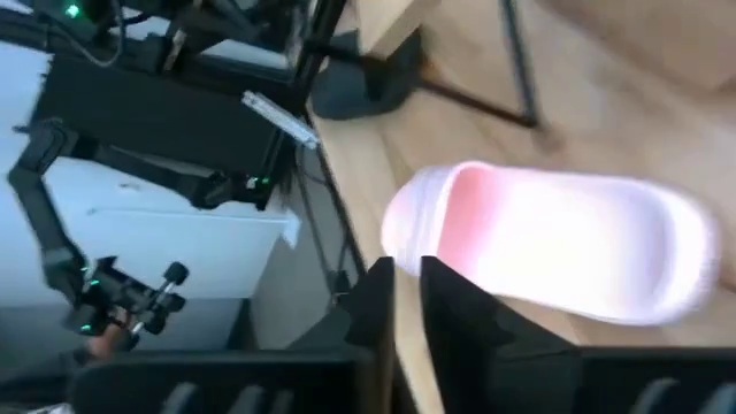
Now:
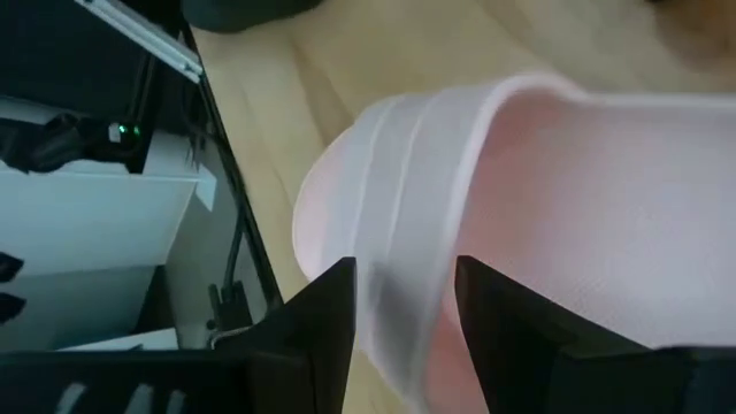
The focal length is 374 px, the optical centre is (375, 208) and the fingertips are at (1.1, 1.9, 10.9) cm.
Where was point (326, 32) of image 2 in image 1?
[399, 125]
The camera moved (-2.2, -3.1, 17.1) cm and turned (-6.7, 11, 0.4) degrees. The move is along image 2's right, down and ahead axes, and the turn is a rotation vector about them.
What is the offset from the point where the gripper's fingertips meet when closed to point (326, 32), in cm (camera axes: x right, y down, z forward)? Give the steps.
In image 1: (399, 125)
Lens distortion: small
Corrected for the turn = (399, 125) rotated by (6.7, -11, -0.4) degrees = (326, 77)
Shift in y = 77 - 32 = 45 px
Pixels from centre = 77 - 208 = -131 px
Depth = (focal length * move down - pixels from centre * move ahead) / shift = (374 * (-3.1) - (-131) * 17.1) / 45 = (-1159.4 - (-2240.1)) / 45 = 1080.7 / 45 = 24.0 cm
Right of the camera = (x - centre x) * depth / focal length = (326 - 375) * 24.0 / 374 = -3.1 cm
Down from the camera = (y - centre y) * depth / focal length = (32 - 208) * 24.0 / 374 = -11.3 cm
From the fingertips = (right, down, depth) - fingertips = (-3.1, -11.3, 24.0) - (1.1, 1.9, 10.9) = (-4.2, -13.2, 13.1) cm
Between the fingers? no
